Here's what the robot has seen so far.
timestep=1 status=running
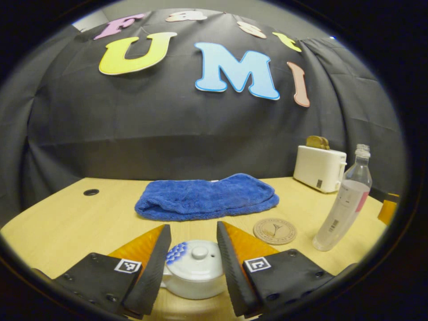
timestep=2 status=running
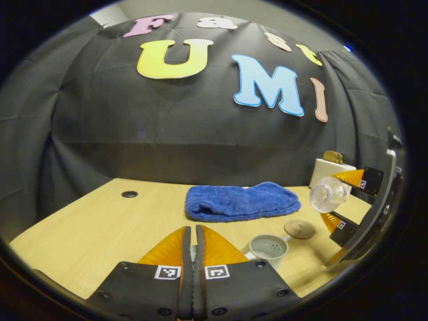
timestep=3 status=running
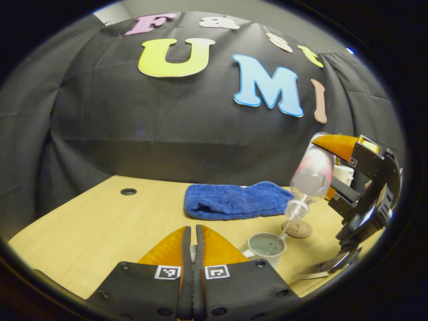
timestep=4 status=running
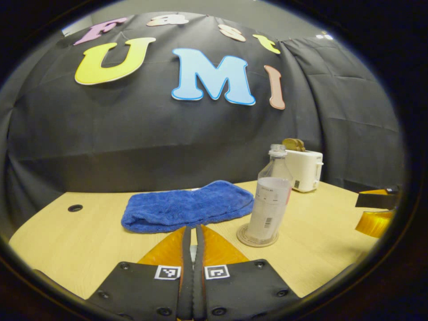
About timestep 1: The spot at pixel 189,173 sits fifty-five centimetres from the camera.
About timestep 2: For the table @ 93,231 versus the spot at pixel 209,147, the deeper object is the spot at pixel 209,147.
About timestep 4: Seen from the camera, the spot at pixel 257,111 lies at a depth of sixty-three centimetres.
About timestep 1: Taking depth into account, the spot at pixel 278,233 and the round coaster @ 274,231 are one centimetre apart.
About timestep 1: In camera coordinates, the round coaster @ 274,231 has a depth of twenty-four centimetres.
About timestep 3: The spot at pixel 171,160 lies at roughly fifty-six centimetres from the camera.
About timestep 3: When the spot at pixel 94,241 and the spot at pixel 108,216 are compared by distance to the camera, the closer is the spot at pixel 94,241.
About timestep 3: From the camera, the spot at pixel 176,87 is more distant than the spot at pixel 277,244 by thirty-two centimetres.
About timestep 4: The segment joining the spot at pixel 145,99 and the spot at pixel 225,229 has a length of fifty-four centimetres.
